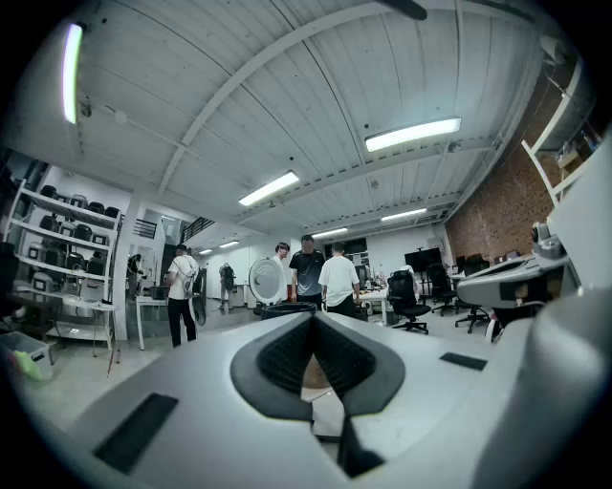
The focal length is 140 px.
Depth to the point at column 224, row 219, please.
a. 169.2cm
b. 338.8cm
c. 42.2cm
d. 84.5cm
b
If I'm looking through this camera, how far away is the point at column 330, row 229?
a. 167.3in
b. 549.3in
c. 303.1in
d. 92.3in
a
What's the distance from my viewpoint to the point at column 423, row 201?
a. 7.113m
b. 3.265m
b
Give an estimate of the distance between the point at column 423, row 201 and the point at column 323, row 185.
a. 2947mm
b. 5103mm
a
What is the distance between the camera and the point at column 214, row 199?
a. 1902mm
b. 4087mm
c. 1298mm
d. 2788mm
d
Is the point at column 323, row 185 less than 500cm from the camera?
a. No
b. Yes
b
